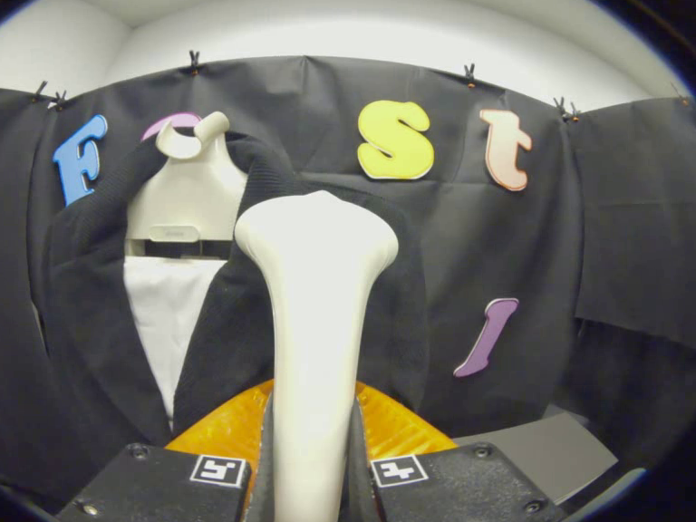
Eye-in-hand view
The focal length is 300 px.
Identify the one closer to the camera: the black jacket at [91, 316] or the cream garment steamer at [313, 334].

The cream garment steamer.

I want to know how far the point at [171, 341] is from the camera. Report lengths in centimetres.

19.9 centimetres.

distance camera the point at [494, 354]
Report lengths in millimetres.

813 millimetres.

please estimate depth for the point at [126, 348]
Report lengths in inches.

7.2 inches.

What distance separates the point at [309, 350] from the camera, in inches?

4.4 inches.

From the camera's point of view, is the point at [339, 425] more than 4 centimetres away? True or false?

True.

